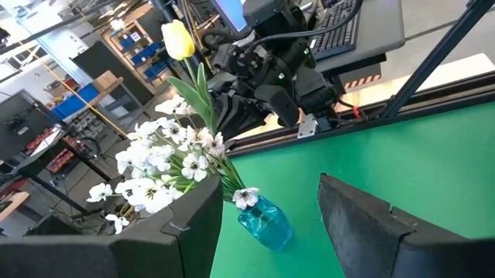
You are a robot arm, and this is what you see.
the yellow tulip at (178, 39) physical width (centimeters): 3.5
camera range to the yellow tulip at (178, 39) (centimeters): 32.5
